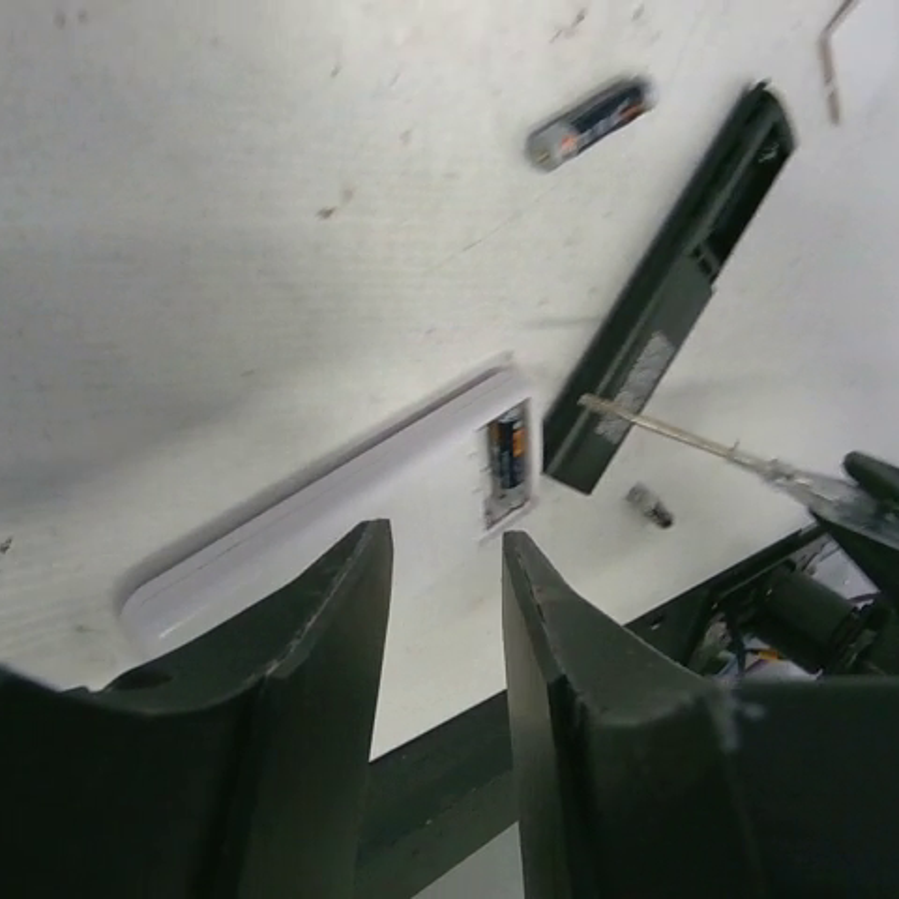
> What direction, left or right, puts the gripper in line with the battery at pixel x=557, y=141?
right
> gripper pushed 4 cm where it points... still short of the battery at pixel x=557, y=141?
Yep.
